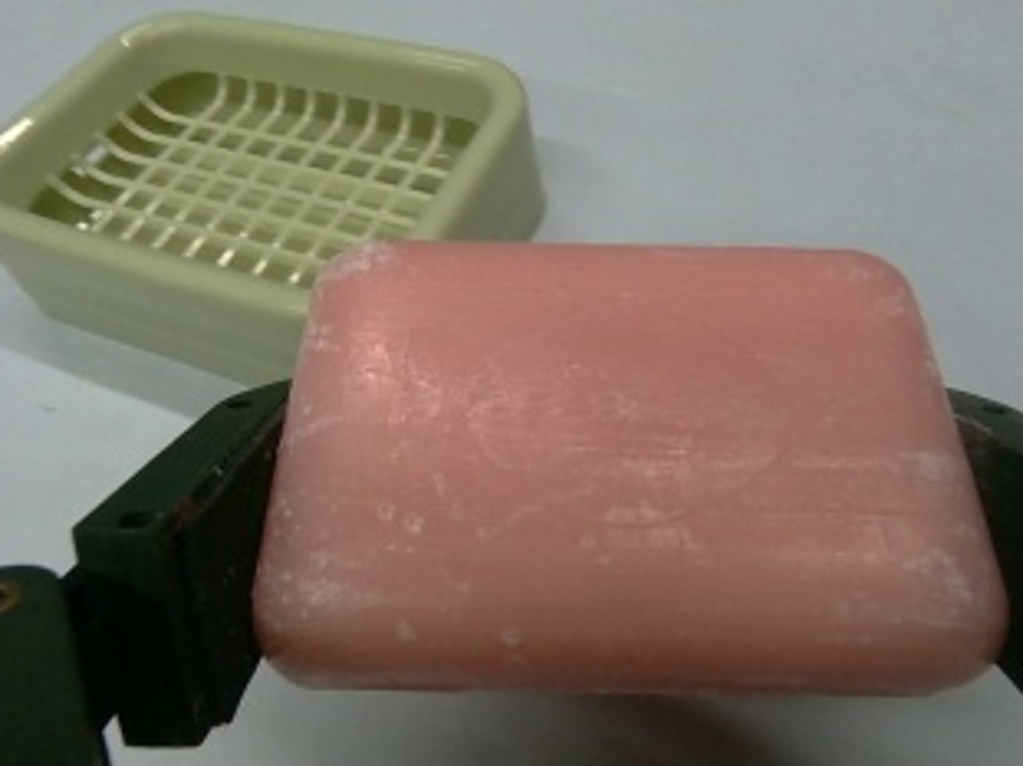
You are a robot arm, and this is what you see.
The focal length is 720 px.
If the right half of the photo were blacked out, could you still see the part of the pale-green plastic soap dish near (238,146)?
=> yes
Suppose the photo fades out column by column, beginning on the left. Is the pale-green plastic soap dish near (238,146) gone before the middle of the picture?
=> yes
